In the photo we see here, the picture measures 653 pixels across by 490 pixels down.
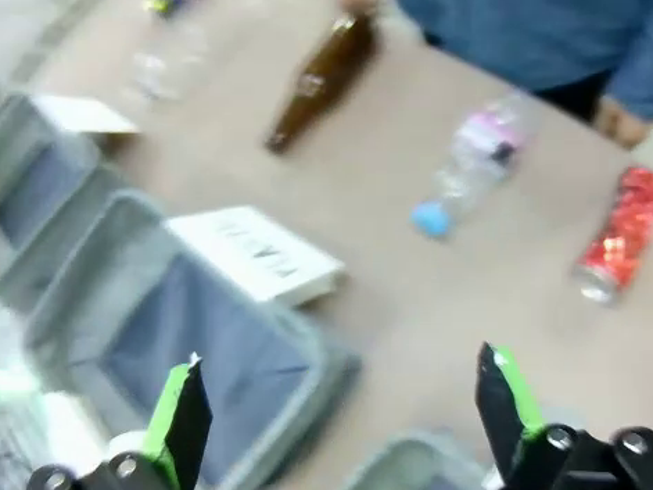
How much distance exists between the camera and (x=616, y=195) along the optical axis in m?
0.441

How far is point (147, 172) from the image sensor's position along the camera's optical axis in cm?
60.7

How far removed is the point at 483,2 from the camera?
0.488 metres

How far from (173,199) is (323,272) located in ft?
0.793

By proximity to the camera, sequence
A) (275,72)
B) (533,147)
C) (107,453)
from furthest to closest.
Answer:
(275,72), (533,147), (107,453)

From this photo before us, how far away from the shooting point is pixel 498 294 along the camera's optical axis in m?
0.439

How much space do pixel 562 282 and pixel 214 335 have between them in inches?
13.34

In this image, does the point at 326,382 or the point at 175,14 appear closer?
the point at 326,382

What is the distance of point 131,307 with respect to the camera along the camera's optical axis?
20.90 inches

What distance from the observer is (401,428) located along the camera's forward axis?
0.419 meters

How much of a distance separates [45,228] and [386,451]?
417 mm

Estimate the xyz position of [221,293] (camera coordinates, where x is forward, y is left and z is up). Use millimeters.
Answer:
(507, 107, -49)

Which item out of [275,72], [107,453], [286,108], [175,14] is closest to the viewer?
[107,453]

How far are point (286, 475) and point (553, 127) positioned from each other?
0.437 m

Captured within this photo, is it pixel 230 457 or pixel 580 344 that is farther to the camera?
pixel 230 457

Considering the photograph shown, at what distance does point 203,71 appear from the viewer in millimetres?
648

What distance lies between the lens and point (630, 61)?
18.19 inches

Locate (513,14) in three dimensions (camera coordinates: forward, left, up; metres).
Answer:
(0.478, -0.200, 0.246)

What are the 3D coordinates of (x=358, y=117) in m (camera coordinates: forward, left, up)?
(0.552, -0.036, 0.142)

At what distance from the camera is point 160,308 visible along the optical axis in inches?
20.56

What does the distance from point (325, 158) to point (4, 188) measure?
0.514 meters

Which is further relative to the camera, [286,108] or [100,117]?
[100,117]

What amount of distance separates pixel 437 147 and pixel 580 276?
197 millimetres
